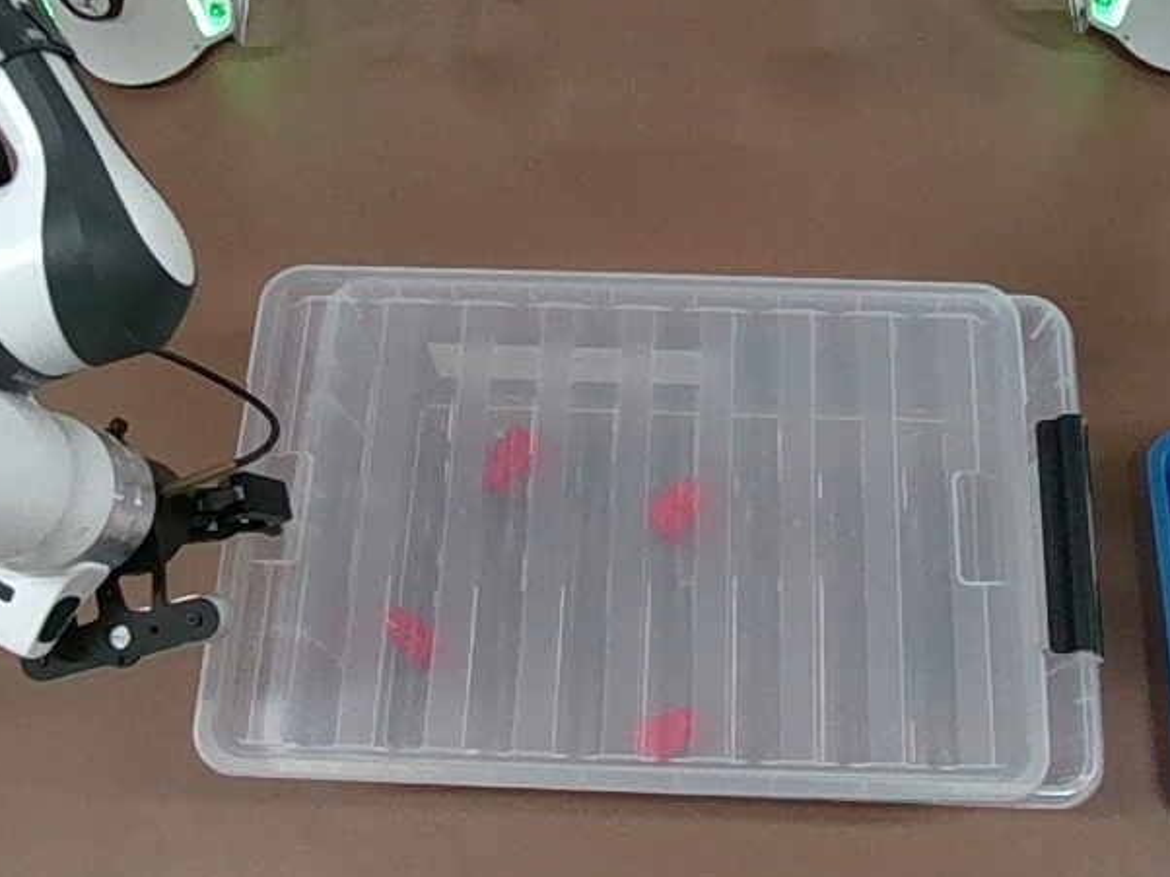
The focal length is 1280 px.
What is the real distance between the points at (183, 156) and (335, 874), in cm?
71.5
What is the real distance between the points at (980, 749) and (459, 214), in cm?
70.4
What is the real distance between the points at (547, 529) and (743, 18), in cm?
65.5
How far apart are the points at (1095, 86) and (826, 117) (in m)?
0.273
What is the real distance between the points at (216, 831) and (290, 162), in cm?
64.1
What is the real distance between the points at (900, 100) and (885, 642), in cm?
63.0
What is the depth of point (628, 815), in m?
1.043
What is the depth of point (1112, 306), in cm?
120.0
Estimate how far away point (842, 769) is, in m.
0.866
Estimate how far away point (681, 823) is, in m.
1.038
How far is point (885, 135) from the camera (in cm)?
127.1
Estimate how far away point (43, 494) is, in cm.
61.1
